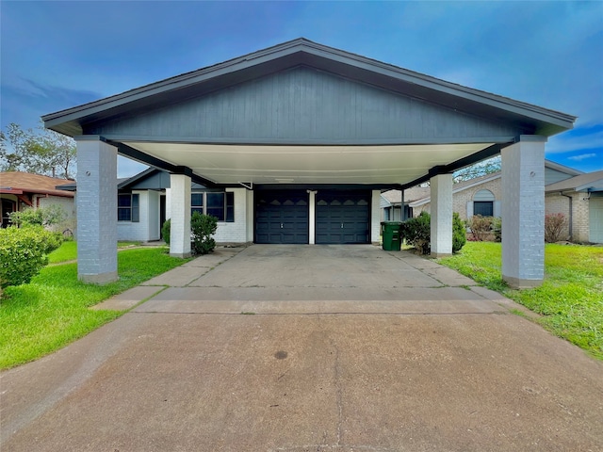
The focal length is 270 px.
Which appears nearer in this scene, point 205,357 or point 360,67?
point 205,357

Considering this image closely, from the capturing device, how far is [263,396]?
2.41 meters

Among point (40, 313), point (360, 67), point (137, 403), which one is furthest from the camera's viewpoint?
point (360, 67)

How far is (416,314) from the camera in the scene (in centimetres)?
434

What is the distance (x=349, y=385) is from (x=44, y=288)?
5.66 metres

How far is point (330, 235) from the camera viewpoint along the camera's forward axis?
1452cm

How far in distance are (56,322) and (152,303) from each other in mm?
1279

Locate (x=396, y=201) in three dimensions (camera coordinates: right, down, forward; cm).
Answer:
(928, -245, 2644)

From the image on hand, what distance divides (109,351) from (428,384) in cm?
355

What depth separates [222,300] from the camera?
16.4ft

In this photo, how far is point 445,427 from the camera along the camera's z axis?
206 centimetres

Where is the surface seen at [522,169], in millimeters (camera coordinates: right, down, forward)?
(4537, -1151, 5539)

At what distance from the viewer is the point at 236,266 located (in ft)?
27.1

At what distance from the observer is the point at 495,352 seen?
126 inches

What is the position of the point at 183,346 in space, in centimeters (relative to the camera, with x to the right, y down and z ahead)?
(-146, 149, 334)

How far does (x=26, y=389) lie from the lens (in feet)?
8.21

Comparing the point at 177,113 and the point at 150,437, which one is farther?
the point at 177,113

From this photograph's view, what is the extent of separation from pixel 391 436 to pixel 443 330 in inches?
87.5

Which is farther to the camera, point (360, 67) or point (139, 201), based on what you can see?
point (139, 201)

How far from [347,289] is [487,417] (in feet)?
11.8

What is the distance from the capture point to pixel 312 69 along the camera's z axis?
5.70 m

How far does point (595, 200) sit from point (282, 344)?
17.7 m

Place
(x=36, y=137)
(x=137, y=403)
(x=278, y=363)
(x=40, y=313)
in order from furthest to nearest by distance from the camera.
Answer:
(x=36, y=137) → (x=40, y=313) → (x=278, y=363) → (x=137, y=403)
